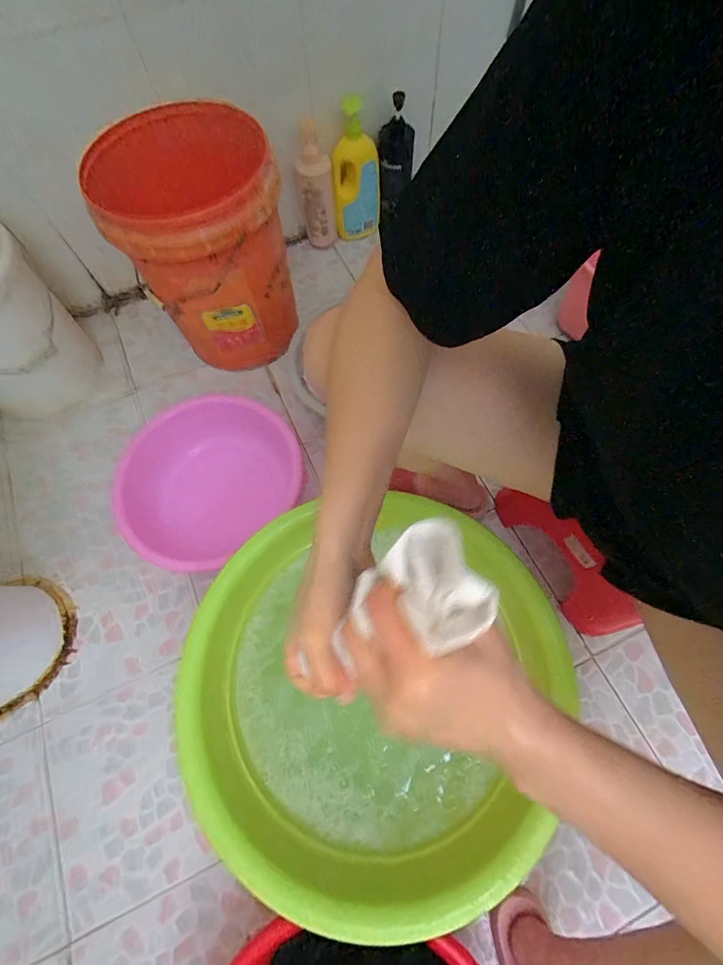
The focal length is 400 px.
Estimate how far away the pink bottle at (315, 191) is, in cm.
102.1
